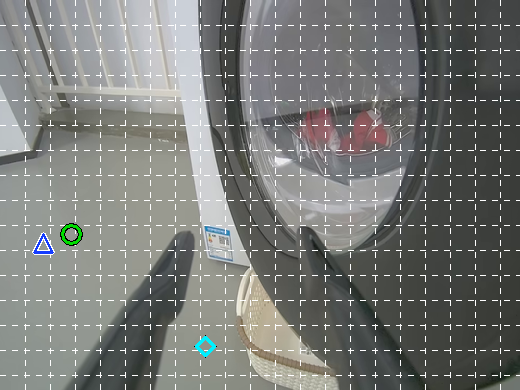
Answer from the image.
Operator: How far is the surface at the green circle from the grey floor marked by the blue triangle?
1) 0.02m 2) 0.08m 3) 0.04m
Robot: 2
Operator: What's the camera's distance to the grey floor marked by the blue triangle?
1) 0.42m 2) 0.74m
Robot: 2
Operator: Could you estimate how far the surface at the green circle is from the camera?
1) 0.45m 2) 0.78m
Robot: 2
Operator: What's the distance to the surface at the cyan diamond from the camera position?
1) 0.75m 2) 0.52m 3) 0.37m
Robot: 2
